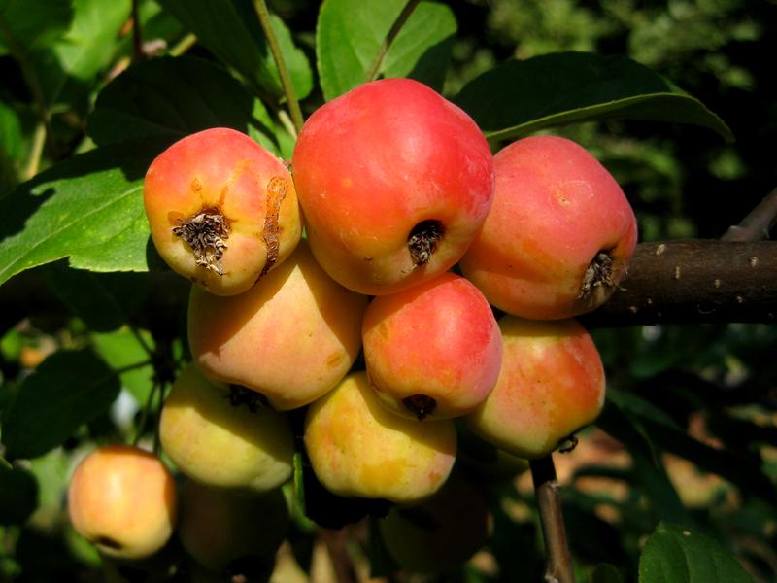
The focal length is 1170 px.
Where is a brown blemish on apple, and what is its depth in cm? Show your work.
Location: (272, 221)
Edges: (259, 278), (278, 176)
Size in pixels = sqrt((278 - 259)^2 + (278 - 176)^2) = 104 px
Actual size ≈ 1.9 cm
Depth = focal length * actual size / size in pixels = 1170 * 1.9 / 104 = 21.4 cm
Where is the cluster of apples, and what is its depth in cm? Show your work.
Location: (378, 300)
Edges: (79, 467), (634, 219)
Size in pixels = sqrt((634 - 79)^2 + (467 - 219)^2) = 608 px
Actual size ≈ 11.8 cm
Depth = focal length * actual size / size in pixels = 1170 * 11.8 / 608 = 22.7 cm
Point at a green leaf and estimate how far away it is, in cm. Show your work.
Location: (576, 95)
Edges: (459, 93), (727, 126)
Size in pixels = sqrt((727 - 459)^2 + (126 - 93)^2) = 270 px
Actual size ≈ 6.2 cm
Depth = focal length * actual size / size in pixels = 1170 * 6.2 / 270 = 26.9 cm
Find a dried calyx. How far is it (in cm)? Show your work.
Location: (205, 237)
Edges: (197, 213), (219, 274)
Size in pixels = sqrt((219 - 197)^2 + (274 - 213)^2) = 65 px
Actual size ≈ 1.1 cm
Depth = focal length * actual size / size in pixels = 1170 * 1.1 / 65 = 19.8 cm
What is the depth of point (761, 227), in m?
0.250
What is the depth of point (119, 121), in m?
0.275
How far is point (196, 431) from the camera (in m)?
0.254
